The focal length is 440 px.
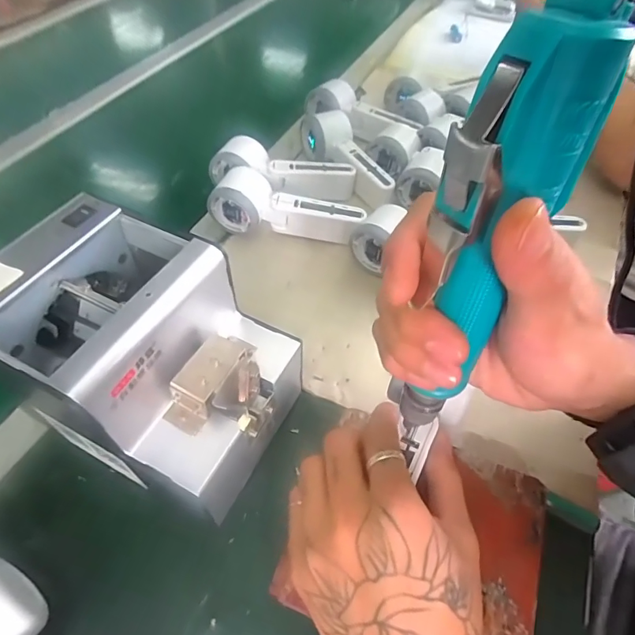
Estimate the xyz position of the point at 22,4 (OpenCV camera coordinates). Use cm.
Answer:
(-65.7, -69.5, 97.2)

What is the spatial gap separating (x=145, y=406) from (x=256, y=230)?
26.2 centimetres

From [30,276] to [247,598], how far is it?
9.70 inches

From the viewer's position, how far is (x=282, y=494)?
326 mm

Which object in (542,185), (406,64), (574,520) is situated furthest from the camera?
(406,64)

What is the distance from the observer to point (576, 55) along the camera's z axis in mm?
115

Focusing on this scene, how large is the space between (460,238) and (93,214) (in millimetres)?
247

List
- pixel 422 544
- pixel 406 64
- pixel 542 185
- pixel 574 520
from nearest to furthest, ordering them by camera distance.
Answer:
pixel 542 185 < pixel 422 544 < pixel 574 520 < pixel 406 64

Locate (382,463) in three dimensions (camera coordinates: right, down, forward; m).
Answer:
(0.034, 0.076, 0.226)

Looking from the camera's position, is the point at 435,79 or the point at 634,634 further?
the point at 435,79

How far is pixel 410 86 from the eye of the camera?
60.8 cm

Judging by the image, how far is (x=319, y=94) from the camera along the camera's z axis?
58.7 cm

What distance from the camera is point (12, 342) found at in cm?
26.4

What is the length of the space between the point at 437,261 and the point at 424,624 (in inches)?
6.34

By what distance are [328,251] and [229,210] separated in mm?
115

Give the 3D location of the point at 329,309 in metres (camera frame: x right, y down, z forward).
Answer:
(0.012, -0.008, 0.432)

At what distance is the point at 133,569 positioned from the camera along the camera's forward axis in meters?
0.293

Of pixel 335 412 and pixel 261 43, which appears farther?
pixel 261 43

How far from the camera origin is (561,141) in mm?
132

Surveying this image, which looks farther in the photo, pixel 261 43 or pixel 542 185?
pixel 261 43

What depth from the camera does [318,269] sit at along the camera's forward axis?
468 millimetres

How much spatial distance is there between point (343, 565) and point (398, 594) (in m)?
0.027

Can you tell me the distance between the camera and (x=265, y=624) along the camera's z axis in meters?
0.282
